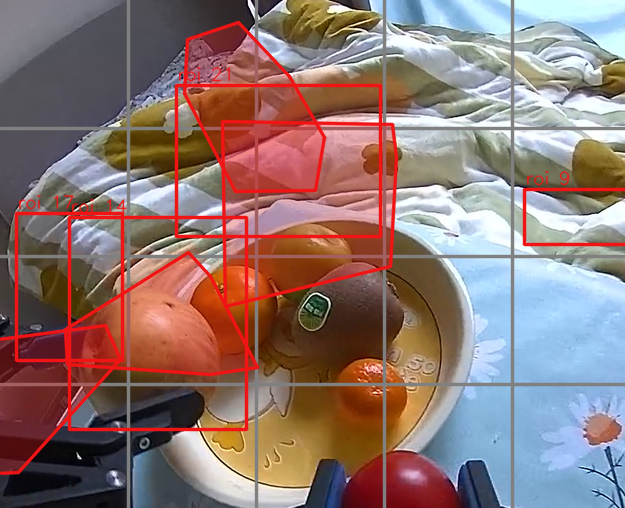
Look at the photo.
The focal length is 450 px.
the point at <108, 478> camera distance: 11.6cm
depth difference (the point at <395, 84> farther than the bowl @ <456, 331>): 57.9cm
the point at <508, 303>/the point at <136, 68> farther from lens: the point at <136, 68>
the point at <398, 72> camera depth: 79.6cm
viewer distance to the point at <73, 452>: 12.7cm
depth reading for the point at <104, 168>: 86.1cm
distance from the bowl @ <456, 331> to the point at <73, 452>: 19.4cm
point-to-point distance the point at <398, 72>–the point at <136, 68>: 82.6cm
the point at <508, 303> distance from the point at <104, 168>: 85.1cm
